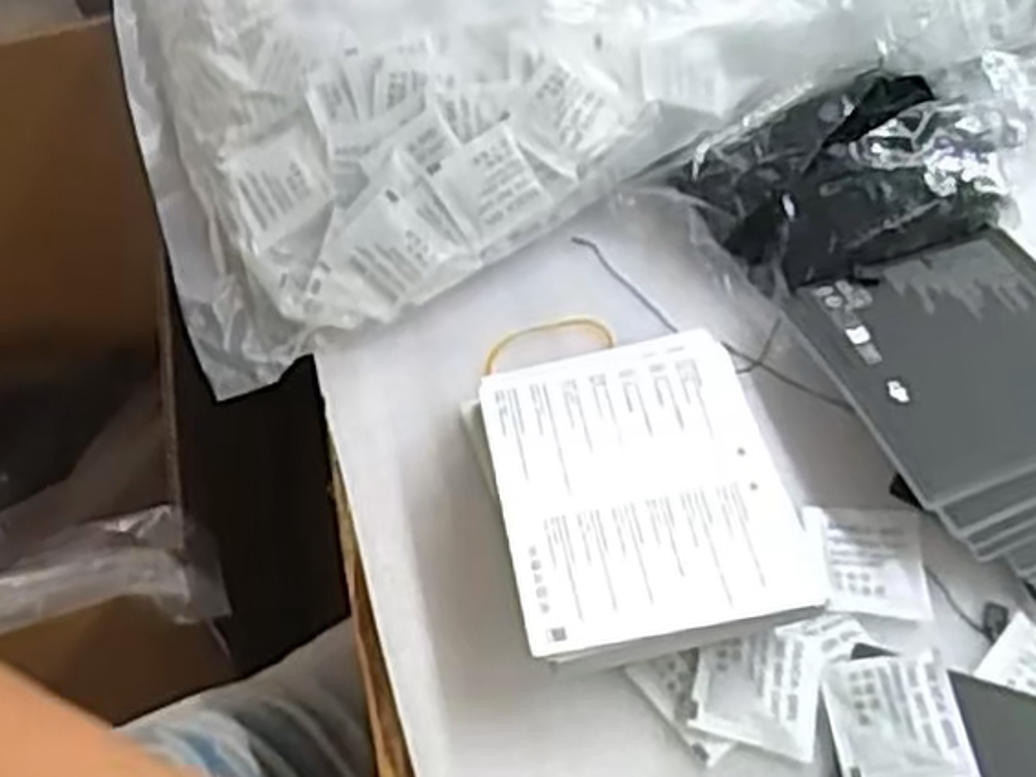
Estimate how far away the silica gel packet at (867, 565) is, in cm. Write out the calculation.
Opposite edges: (803, 522), (918, 522)
Real size ≈ 4.0 cm
Size in the image = 918 − 803 = 115 px
Focal length ≈ 1180 px
Distance = focal length × real size ÷ size in the image = 1180 × 4.0 ÷ 115 = 41.0 cm
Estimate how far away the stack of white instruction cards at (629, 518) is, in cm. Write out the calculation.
Opposite edges: (610, 347), (682, 650)
Real size ≈ 11.0 cm
Size in the image = √((682 − 610)² + (650 − 347)²) = 311 px
Distance = focal length × real size ÷ size in the image = 1180 × 11.0 ÷ 311 = 41.7 cm
